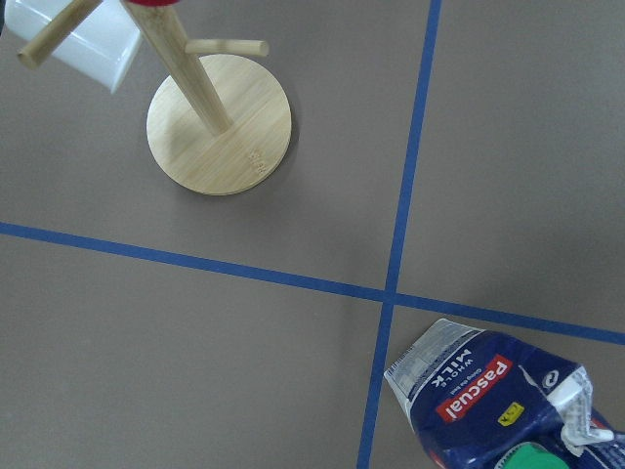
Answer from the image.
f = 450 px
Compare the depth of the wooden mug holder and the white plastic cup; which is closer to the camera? the white plastic cup
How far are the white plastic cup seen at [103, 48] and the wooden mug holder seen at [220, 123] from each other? 11.7cm
